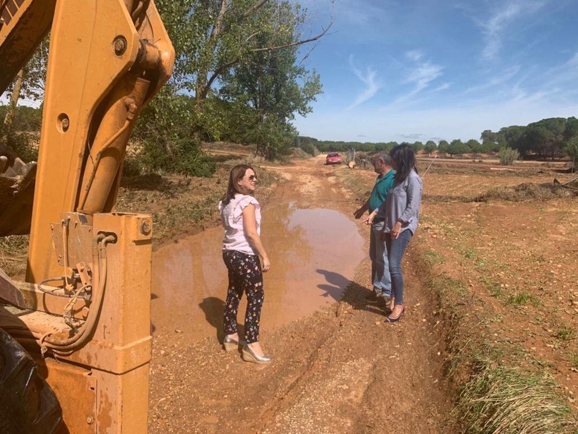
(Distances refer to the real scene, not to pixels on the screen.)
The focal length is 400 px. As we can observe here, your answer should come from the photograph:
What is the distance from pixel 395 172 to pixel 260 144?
1188 inches

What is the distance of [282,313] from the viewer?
5609mm

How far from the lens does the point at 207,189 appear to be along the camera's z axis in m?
15.5

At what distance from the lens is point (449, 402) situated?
11.4 ft

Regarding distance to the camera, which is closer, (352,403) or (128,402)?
(128,402)

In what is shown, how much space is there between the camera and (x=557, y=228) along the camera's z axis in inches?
383

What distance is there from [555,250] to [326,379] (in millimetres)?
6295

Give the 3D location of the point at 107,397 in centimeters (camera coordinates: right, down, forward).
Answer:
(-84, 83, 184)

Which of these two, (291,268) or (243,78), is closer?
(291,268)

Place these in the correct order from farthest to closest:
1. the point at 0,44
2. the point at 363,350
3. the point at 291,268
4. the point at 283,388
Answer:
the point at 291,268 > the point at 363,350 > the point at 283,388 > the point at 0,44

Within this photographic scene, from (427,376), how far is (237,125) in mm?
30880

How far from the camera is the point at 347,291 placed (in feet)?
21.3

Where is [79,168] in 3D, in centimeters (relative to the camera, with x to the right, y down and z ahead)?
(-109, -25, 208)

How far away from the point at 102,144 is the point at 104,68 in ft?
1.23

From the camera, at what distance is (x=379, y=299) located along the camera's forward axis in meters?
5.92

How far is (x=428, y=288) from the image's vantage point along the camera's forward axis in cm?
608

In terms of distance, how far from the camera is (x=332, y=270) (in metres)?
7.63

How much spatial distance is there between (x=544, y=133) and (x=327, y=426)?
2402 inches

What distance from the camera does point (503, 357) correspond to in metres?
3.64

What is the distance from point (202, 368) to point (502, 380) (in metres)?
2.78

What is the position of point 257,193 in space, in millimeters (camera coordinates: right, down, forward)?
(-1375, -1005, 17250)

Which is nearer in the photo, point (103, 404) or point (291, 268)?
point (103, 404)

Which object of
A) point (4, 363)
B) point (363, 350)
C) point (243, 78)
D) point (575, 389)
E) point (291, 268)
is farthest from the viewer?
point (243, 78)
